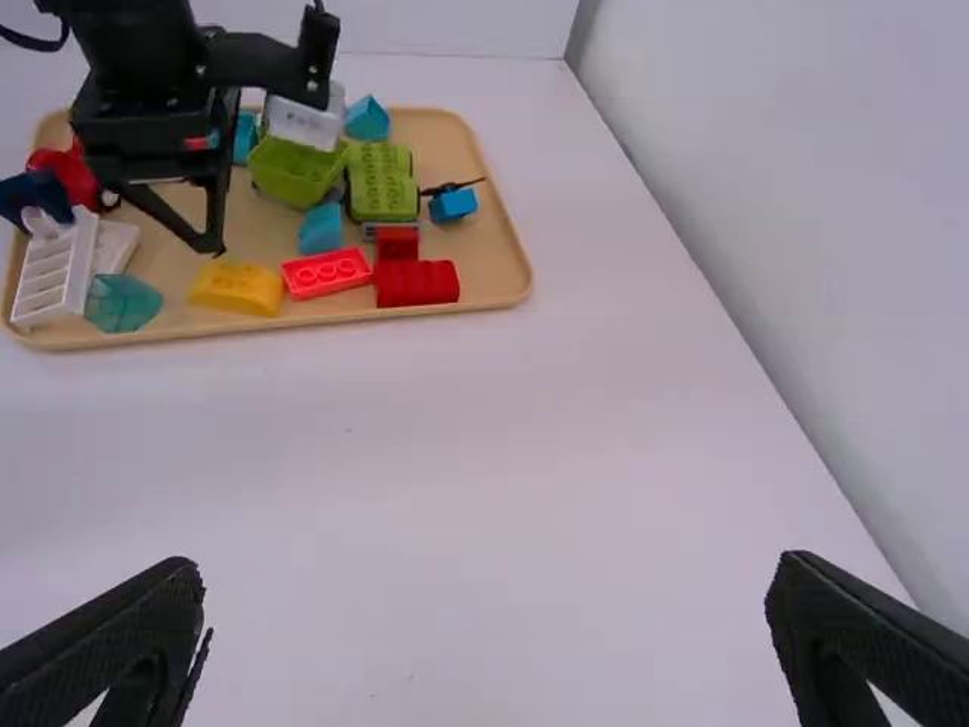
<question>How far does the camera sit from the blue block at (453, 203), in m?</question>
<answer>Approximately 0.502 m</answer>
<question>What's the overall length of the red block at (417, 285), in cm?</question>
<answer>Approximately 6.3 cm</answer>
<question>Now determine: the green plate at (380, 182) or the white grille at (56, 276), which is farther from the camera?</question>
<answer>The green plate</answer>
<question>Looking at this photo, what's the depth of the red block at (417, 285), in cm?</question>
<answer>Approximately 45.4 cm</answer>
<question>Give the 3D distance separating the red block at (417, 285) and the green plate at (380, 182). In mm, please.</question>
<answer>Approximately 120 mm</answer>
